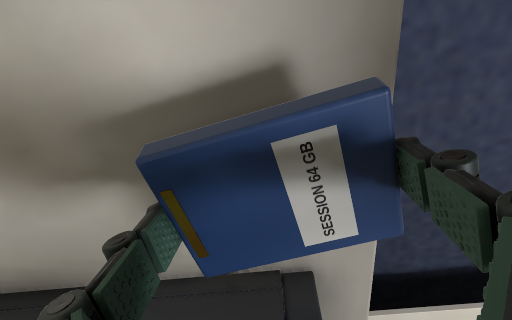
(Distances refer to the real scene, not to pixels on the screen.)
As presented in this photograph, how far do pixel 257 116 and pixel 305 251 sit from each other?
85mm

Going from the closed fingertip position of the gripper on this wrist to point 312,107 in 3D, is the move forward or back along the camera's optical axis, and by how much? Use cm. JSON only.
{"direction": "back", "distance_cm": 2.9}

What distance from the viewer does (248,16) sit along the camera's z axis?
0.615 ft

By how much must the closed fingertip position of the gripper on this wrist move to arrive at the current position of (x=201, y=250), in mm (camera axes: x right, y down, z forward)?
(-43, 31, 13)

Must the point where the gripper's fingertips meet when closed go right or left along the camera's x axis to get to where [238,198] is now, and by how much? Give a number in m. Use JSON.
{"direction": "left", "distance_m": 0.021}

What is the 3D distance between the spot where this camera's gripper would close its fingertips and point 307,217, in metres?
0.018

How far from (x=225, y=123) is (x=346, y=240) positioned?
94 millimetres

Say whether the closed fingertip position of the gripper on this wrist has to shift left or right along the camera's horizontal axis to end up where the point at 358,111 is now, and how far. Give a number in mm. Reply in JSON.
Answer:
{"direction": "right", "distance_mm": 31}

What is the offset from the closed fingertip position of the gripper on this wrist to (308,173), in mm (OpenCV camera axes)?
(13, -13, -14)

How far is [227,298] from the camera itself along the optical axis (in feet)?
0.947

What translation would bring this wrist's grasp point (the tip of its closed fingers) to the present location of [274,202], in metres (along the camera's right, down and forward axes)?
(-0.003, 0.002, -0.004)

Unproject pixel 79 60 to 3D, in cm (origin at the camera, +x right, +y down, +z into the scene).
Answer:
(-10.9, -6.2, 20.1)

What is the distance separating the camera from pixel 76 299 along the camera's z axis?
0.365 ft

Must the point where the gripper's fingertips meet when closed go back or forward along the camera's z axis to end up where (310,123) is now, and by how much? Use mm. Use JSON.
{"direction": "back", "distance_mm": 27}

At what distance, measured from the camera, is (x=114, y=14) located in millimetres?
186

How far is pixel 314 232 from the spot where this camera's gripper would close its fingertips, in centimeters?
2.9

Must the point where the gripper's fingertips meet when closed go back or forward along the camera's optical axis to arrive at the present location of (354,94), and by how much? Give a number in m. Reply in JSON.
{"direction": "back", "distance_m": 0.031}

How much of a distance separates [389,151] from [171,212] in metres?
0.111

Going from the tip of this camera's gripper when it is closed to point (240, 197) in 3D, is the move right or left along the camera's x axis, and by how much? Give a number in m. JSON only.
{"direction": "left", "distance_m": 0.020}

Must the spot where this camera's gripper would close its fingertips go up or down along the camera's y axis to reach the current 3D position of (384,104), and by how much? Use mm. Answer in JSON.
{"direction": "up", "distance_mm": 43}
